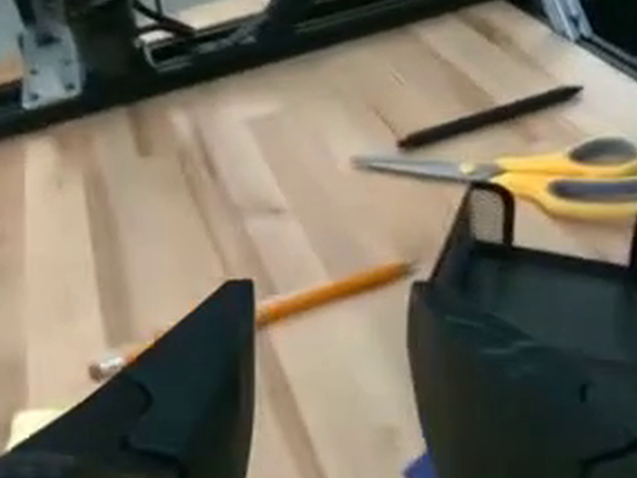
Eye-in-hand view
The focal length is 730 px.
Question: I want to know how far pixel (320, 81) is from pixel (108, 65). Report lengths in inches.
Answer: 7 inches

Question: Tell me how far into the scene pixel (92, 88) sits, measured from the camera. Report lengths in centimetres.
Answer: 60 centimetres

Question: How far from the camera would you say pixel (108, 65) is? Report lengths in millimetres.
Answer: 594 millimetres

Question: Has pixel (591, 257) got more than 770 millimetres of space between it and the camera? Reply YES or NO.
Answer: NO

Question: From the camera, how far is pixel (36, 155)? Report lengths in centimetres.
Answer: 56 centimetres

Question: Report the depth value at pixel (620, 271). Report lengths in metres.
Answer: 0.39 metres

